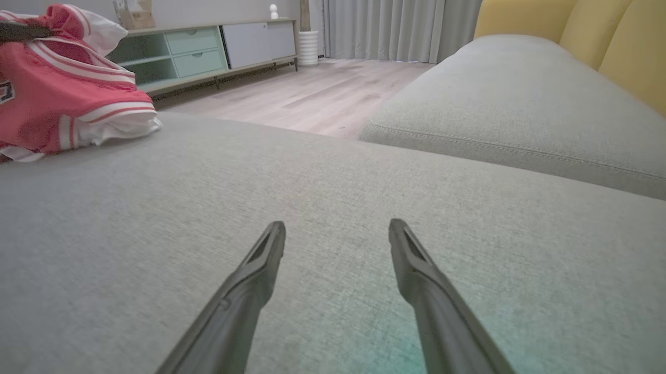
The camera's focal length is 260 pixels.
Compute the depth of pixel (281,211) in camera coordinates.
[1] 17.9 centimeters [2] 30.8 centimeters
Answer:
[1] 17.9 centimeters
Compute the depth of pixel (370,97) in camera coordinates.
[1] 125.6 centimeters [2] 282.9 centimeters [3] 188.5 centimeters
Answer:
[3] 188.5 centimeters
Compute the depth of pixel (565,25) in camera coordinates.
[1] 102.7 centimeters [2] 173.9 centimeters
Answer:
[2] 173.9 centimeters
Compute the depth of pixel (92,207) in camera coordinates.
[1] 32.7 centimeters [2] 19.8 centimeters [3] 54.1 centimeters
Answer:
[2] 19.8 centimeters
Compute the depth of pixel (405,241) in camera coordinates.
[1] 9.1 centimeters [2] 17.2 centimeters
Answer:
[1] 9.1 centimeters
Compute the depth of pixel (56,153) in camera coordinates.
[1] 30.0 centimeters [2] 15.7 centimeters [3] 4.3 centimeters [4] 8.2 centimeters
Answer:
[1] 30.0 centimeters
